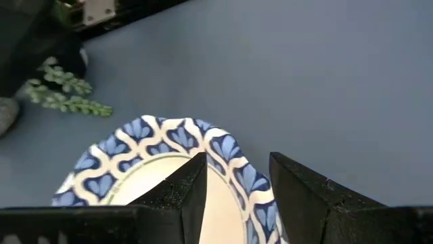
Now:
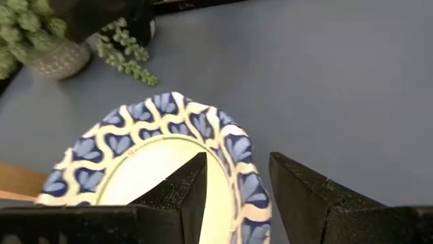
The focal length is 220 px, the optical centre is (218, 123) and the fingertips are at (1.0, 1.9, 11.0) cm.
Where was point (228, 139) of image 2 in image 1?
[213, 142]
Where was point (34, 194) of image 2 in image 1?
out of view
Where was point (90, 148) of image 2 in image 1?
[71, 200]
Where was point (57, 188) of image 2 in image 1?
out of view
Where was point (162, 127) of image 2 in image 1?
[141, 152]
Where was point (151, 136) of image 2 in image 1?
[132, 165]
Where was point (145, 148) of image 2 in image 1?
[129, 179]
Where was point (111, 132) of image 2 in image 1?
[89, 176]
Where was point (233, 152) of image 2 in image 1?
[223, 152]
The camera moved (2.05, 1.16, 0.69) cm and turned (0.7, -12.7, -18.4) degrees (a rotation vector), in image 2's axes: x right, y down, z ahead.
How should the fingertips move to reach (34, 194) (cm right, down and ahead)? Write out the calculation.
Same point in image 1: out of view, so can't triangulate
Depth ≈ 18.9 cm
Right of the camera ≈ -16.1 cm
Down from the camera ≈ 6.1 cm
Offset = (right, down, depth) - fingertips = (-16.1, 6.1, 18.9) - (1.0, 1.9, 11.0) = (-17.1, 4.2, 7.9) cm
Is that point where the fingertips would close? no
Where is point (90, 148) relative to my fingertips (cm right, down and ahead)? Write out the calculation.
Same point in image 1: (71, 200)
Lens distortion: small
With the camera's turn undone = (71, 200) rotated by (-0.7, 12.7, 18.4) degrees = (118, 156)
Shift in x = 118 - 90 = 28 px
Pixels from centre = 118 - 218 = -100 px
Depth = (focal length · move right - pixels from centre · move ahead) / shift = (220 · 2.05 - (-100) · 0.69) / 28 = (451 - (-69)) / 28 = 520 / 28 = 18.6 cm
Right of the camera = (x - centre x) · depth / focal length = (90 - 218) · 18.6 / 220 = -10.8 cm
Down from the camera = (y - centre y) · depth / focal length = (148 - 123) · 18.6 / 220 = 2.1 cm
Offset = (right, down, depth) - fingertips = (-10.8, 2.1, 18.6) - (1.0, 1.9, 11.0) = (-11.8, 0.2, 7.6) cm
Is that point where the fingertips would close? no
